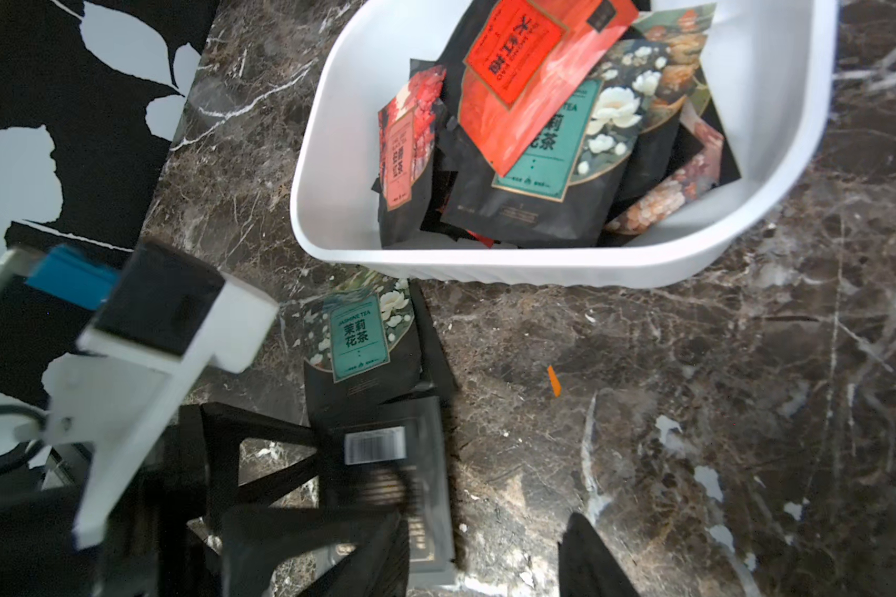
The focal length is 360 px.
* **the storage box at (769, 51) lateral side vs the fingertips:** Right.
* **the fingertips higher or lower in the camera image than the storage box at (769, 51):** Lower.
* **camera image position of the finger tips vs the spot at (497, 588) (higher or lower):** Higher.
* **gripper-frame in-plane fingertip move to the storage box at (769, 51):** 4.8 inches to the right, 4.6 inches up.
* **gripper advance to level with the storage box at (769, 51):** 4.7 inches.
